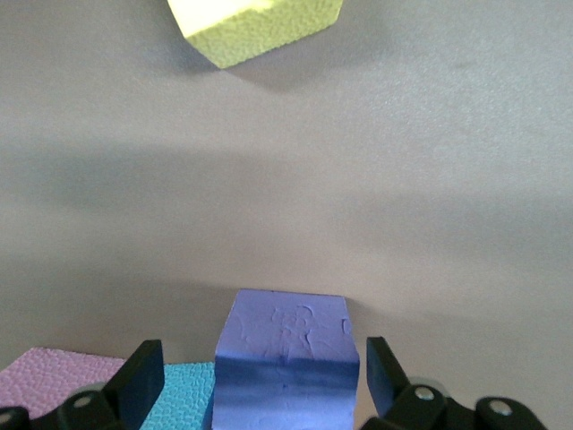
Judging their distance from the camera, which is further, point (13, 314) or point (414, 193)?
point (13, 314)

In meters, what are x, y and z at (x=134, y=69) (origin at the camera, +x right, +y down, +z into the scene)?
(-0.077, -0.073, 0.171)

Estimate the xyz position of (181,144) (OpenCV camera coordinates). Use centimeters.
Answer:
(-5.5, -3.7, 17.8)

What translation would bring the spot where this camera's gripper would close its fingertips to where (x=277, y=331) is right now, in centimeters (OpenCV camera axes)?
(0.6, -0.9, -1.2)

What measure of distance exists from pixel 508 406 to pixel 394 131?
0.122m

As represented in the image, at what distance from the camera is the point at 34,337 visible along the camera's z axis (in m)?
0.209

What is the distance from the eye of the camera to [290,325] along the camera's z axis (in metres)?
0.157

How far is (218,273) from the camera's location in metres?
0.192

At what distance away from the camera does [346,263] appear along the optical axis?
0.187 metres

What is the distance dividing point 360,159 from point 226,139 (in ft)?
0.226

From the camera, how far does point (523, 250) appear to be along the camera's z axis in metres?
0.181

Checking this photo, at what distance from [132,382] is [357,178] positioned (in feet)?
0.431

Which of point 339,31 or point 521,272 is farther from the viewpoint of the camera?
point 521,272

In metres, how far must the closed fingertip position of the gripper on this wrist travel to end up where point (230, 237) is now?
0.057

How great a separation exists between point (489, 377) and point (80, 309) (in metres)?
0.243

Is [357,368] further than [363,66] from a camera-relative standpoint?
No

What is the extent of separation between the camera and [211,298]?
0.196 meters

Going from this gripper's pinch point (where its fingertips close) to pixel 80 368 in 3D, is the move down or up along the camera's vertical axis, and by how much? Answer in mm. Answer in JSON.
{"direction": "down", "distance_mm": 31}

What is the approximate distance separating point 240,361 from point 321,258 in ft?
0.239

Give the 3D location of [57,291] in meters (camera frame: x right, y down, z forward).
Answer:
(-0.136, 0.044, 0.202)

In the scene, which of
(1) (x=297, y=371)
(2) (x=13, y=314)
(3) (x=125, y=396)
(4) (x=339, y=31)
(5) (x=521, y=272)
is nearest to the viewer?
(3) (x=125, y=396)

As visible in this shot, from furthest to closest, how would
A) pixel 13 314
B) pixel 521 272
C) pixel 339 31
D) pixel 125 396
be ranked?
pixel 13 314, pixel 521 272, pixel 339 31, pixel 125 396

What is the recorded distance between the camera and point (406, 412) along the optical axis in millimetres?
95

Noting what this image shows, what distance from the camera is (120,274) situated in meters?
0.197

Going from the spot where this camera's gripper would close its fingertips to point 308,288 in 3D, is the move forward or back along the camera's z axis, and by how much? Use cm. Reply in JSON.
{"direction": "forward", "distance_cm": 2.8}

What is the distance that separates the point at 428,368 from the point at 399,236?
82mm

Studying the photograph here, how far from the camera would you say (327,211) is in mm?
182
